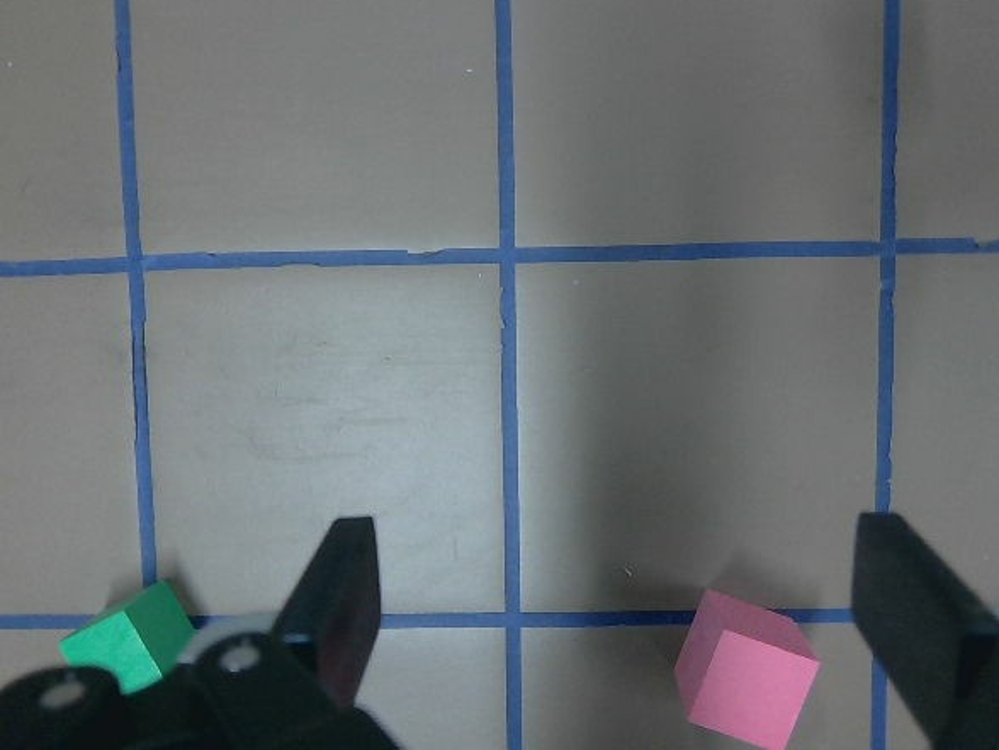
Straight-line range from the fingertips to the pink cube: 351 millimetres.
